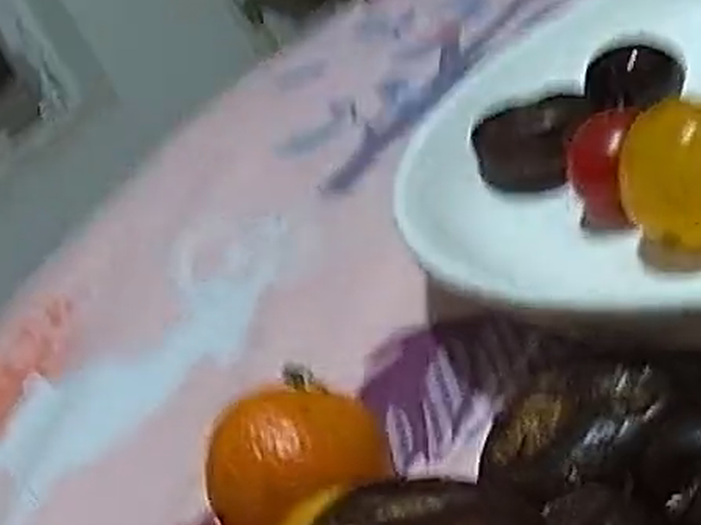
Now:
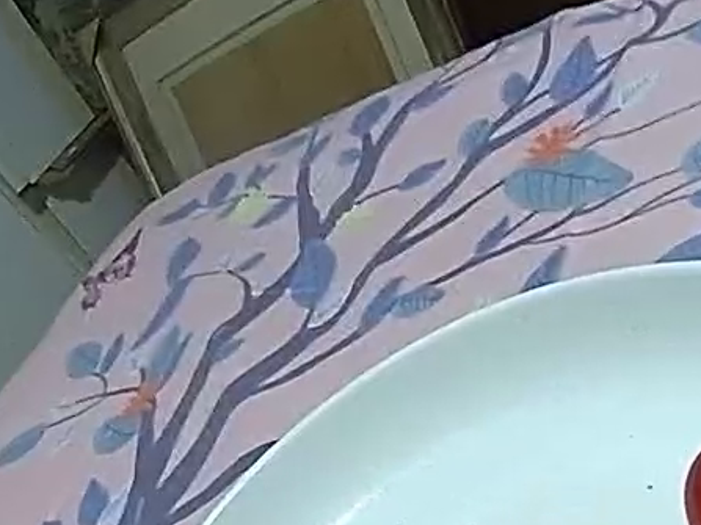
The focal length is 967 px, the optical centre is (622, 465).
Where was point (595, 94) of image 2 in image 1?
out of view
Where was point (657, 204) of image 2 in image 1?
out of view
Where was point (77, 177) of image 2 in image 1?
out of view
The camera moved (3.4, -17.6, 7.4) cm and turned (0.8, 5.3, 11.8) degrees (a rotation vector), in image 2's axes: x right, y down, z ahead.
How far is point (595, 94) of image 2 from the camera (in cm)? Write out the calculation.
Same point in image 1: out of view, so can't triangulate
Depth by eye ~ 40.6 cm
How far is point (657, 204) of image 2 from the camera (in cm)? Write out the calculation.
Same point in image 1: out of view, so can't triangulate
Depth by eye ~ 33.4 cm
